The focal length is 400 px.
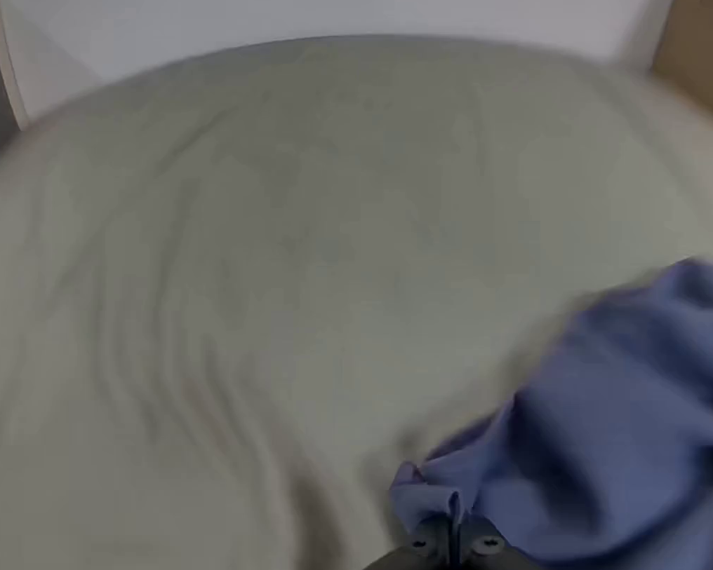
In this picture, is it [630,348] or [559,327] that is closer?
[630,348]

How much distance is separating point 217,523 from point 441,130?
364 mm

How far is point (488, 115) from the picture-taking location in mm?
418

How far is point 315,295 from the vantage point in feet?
0.67

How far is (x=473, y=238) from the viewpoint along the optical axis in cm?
24.1

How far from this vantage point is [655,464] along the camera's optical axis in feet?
0.36

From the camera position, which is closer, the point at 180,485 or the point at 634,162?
the point at 180,485

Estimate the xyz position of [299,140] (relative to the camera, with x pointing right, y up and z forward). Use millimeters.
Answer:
(-53, 126, 340)

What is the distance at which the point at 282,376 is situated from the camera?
6.62 inches

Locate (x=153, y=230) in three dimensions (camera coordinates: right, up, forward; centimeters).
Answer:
(-13.6, 4.0, 24.9)

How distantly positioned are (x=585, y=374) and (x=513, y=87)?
54.1cm

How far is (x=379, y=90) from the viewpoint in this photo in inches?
18.08

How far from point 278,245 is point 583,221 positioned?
0.22 meters

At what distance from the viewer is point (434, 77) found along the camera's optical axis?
20.77 inches

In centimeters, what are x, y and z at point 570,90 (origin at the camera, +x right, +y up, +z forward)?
(34.9, 36.5, 59.2)

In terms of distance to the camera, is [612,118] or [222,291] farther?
[612,118]

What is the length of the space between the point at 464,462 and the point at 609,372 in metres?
0.08

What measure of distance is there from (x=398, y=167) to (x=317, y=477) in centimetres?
23.6

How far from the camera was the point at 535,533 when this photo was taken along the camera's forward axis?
10.4 centimetres

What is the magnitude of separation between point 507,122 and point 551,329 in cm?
30.7

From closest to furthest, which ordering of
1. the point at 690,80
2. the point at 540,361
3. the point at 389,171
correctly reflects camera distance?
the point at 540,361 < the point at 389,171 < the point at 690,80

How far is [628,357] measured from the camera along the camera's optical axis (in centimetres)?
14.6

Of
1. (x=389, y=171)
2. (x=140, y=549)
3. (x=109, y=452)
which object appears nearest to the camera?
(x=140, y=549)
